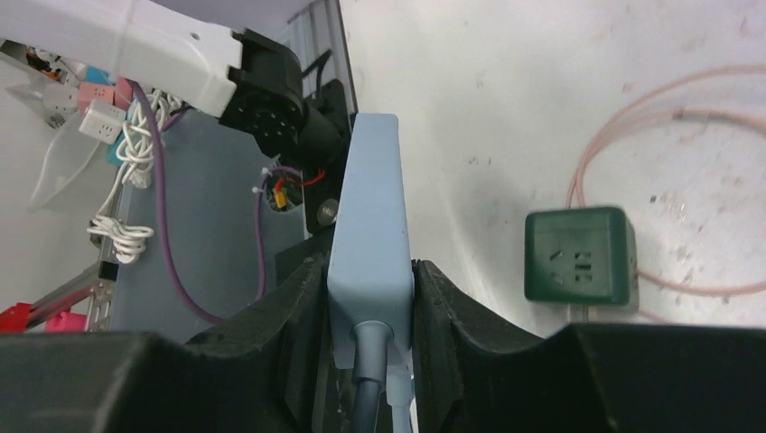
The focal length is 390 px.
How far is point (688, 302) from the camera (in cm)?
23.6
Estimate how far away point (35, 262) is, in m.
1.834
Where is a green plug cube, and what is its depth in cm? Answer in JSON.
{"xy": [581, 272], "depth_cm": 22.0}
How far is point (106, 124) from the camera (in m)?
0.734
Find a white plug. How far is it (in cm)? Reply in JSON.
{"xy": [105, 116], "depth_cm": 72.6}
